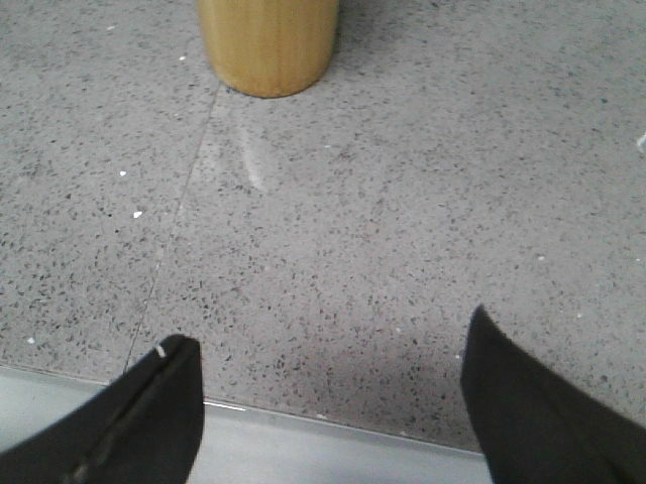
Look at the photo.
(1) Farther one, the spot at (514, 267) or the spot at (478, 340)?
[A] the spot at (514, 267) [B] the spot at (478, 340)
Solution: A
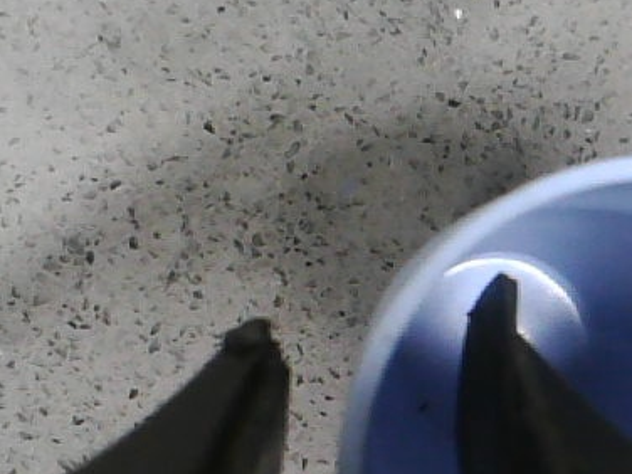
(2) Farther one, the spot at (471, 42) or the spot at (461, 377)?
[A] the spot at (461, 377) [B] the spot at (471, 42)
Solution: B
